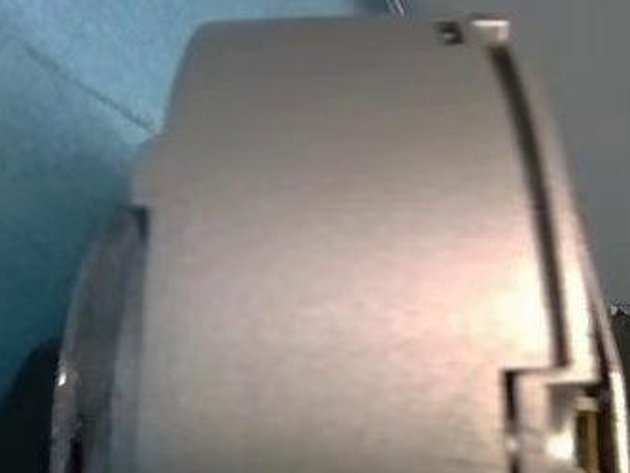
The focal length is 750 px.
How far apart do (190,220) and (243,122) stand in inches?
0.45

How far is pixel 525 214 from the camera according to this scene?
63 mm

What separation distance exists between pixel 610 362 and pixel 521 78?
30mm

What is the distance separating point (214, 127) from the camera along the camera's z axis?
69 mm

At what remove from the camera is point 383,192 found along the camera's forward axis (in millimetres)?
65

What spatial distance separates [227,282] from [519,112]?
3.2 cm

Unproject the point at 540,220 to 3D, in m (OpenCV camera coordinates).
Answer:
(0.019, -0.001, 0.063)

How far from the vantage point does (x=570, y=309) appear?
0.196 feet

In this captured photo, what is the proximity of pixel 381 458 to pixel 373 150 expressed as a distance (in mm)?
27

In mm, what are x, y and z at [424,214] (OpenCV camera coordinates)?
(9, -2, 64)

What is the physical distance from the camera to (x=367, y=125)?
6.8 cm

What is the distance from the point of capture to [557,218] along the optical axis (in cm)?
6.4

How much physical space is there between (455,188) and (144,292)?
1.09 inches

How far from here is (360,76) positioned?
0.072 m

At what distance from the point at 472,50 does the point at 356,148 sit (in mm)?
18

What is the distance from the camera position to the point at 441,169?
0.215ft

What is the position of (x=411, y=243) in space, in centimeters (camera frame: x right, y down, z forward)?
(0.8, 0.1, 6.2)

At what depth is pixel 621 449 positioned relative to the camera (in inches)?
2.40
